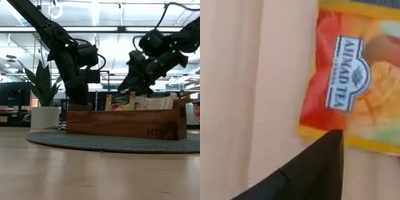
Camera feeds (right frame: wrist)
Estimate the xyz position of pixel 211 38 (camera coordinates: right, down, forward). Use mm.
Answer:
(-40, -29, 162)

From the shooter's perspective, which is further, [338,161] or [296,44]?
[296,44]

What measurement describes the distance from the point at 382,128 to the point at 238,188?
0.232 feet

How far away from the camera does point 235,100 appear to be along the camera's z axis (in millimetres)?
159

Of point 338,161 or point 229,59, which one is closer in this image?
point 338,161

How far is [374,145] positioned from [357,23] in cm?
5.6

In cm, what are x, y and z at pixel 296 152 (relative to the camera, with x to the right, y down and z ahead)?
(-0.1, 2.4, 15.4)

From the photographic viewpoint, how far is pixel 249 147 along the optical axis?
0.515ft

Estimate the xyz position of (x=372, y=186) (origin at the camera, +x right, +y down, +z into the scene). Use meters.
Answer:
(0.033, 0.040, 0.148)

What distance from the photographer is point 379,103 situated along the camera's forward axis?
0.142 m

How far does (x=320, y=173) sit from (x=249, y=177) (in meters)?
0.088

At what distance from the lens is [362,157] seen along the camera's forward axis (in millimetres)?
149

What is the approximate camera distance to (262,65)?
0.518 ft

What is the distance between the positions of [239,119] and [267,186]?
0.091 m

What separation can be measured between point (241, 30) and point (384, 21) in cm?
6.7

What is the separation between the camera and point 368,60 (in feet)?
0.464

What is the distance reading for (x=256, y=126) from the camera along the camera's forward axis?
157 mm

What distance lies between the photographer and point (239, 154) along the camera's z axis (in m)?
0.157

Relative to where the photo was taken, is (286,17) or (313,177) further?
(286,17)

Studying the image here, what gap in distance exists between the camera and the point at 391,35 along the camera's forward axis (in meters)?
0.141

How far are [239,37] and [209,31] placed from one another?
0.57 inches
